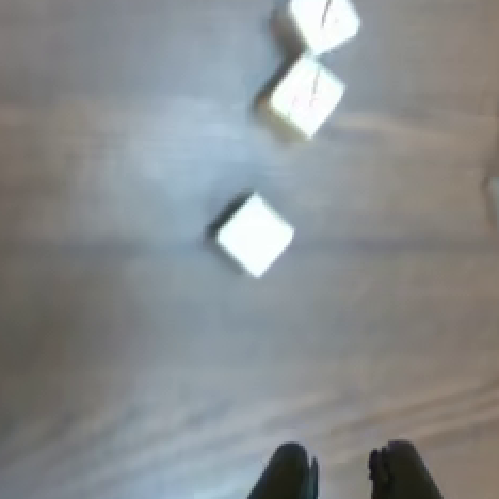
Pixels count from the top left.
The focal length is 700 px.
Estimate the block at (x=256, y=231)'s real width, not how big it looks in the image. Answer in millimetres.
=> 33 millimetres
